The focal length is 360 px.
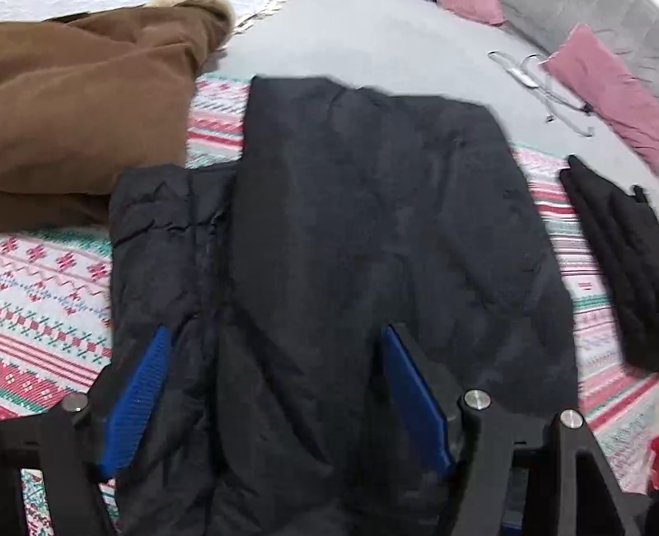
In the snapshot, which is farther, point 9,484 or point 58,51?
point 58,51

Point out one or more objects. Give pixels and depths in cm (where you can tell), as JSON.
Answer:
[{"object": "bed", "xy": [376, 28], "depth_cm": 80.5}, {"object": "folded brown coat", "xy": [48, 122]}, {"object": "grey headboard", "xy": [580, 4]}, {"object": "black puffer jacket", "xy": [364, 244]}, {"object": "patterned blanket", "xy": [19, 291]}, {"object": "folded black garment", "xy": [639, 268]}]

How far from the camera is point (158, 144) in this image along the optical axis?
233 mm

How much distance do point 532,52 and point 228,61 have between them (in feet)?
5.305

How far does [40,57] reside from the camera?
0.633 ft

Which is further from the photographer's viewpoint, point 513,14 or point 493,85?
point 513,14

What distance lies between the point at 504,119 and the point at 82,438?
34.31 inches

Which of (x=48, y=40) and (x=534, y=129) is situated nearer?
(x=48, y=40)

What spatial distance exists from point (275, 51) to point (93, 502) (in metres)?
0.697

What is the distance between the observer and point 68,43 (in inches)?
8.45

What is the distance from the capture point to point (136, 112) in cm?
22.3

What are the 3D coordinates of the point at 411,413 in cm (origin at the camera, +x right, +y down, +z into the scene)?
(2.4, 4.0, 9.2)

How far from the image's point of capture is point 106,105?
8.05 inches

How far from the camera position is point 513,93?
84.3 centimetres

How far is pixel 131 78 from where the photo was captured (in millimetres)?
227

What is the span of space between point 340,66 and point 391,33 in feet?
1.158

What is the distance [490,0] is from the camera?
1276 mm

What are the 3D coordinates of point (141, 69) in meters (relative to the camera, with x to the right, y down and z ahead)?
(-0.151, -0.164, 0.238)
